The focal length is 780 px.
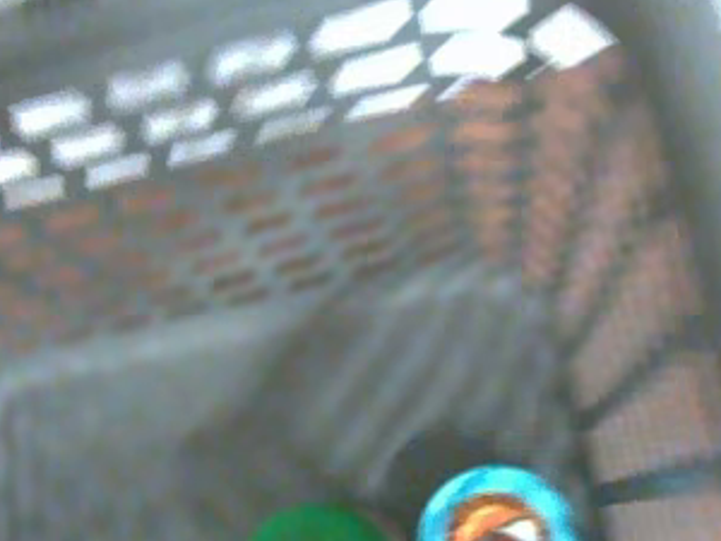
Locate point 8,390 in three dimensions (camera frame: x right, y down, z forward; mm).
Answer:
(-211, 72, 465)

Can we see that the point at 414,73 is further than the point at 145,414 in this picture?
No

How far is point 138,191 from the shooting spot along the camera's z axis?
1.028ft

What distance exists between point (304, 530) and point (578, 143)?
0.628 feet

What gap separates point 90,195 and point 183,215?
4.2 cm

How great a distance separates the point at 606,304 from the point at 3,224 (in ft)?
0.809

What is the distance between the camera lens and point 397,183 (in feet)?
1.106

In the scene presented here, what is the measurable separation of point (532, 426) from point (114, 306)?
23.2cm

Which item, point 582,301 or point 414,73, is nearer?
point 414,73

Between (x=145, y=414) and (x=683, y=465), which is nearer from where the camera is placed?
(x=683, y=465)

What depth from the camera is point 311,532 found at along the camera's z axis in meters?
0.326

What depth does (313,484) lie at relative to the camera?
0.412 metres

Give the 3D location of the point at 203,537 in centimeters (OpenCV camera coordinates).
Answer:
(-8.5, 14.4, 41.8)

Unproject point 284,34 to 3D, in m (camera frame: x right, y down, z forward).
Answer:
(-0.023, -0.071, 0.235)

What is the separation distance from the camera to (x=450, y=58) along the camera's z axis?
25.7 centimetres

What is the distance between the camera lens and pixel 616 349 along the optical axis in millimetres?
300

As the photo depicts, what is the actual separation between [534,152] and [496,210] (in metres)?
0.065

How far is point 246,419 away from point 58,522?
0.406ft

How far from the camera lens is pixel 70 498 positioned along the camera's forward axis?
44.0 centimetres

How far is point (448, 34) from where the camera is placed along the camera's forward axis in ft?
0.802

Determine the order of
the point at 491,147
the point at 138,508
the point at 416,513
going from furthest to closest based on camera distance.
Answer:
the point at 138,508 → the point at 416,513 → the point at 491,147

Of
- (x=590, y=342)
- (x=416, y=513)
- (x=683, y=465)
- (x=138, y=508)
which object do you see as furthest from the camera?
(x=138, y=508)

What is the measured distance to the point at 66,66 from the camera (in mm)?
233
